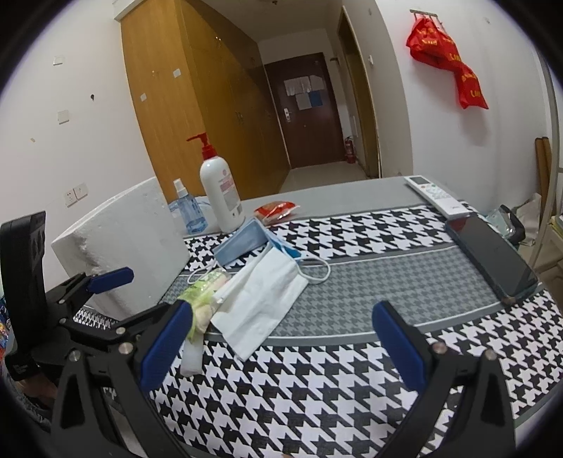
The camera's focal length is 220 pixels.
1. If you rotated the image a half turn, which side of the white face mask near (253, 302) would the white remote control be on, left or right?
Left
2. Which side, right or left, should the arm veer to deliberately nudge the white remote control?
Right
